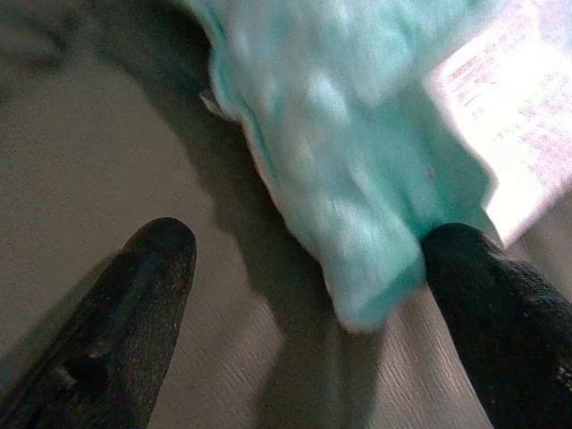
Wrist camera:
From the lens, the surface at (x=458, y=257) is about 83 millimetres away.
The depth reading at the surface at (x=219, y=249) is 120 millimetres.
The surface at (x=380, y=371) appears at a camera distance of 109 millimetres.
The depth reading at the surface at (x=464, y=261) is 81 millimetres.
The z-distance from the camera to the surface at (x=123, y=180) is 133 millimetres.
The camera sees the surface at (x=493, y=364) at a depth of 68 millimetres.
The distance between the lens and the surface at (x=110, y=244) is 118 millimetres.
